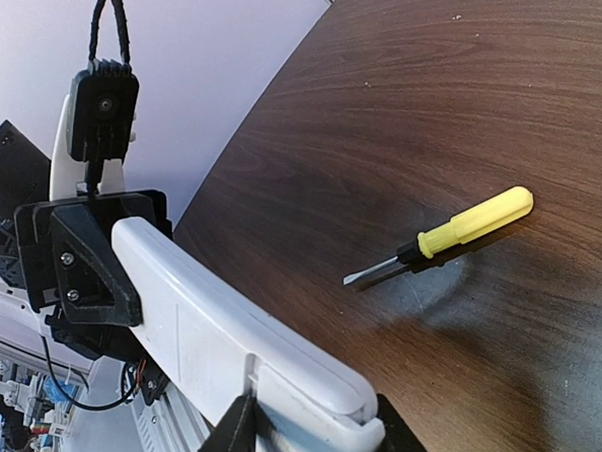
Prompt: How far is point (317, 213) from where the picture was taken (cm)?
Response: 33.4 centimeters

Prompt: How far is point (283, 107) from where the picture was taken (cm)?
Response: 50.6 centimeters

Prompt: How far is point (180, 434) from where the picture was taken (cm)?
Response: 31.6 centimeters

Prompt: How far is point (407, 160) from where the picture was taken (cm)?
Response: 28.3 centimeters

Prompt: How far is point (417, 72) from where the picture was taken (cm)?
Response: 32.8 centimeters

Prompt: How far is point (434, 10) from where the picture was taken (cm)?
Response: 36.1 centimeters

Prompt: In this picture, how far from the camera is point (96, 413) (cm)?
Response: 49.7 centimeters

